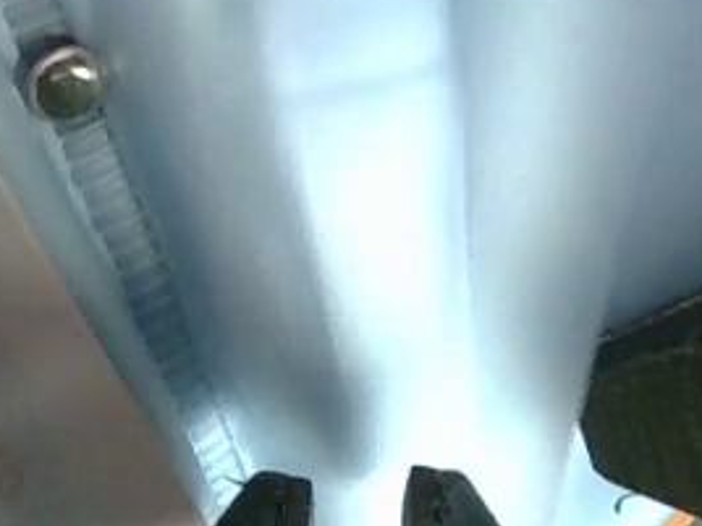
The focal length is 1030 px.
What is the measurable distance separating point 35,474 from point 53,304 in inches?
0.61

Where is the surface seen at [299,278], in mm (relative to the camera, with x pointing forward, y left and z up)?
(90, 4, -1)

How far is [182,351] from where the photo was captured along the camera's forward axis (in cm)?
9.2

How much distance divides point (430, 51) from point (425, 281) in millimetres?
23

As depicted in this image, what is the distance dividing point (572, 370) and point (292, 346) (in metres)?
0.034

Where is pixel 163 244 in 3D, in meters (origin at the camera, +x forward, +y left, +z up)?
(0.086, 0.016, 0.002)

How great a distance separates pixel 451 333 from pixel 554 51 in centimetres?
3.0

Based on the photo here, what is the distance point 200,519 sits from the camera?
101mm

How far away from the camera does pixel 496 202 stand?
98 mm

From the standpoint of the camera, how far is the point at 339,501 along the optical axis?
10.8 centimetres

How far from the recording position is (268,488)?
0.293 feet

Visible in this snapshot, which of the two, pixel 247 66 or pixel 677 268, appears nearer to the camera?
pixel 247 66

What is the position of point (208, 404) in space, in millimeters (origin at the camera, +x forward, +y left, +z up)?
(98, 13, -13)

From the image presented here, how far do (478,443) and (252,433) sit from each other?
26 mm

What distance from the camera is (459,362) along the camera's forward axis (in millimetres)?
106

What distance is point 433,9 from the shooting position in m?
0.084

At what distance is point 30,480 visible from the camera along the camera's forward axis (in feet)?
0.276

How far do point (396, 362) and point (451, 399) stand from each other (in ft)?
0.033

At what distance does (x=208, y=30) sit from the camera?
7.4 cm
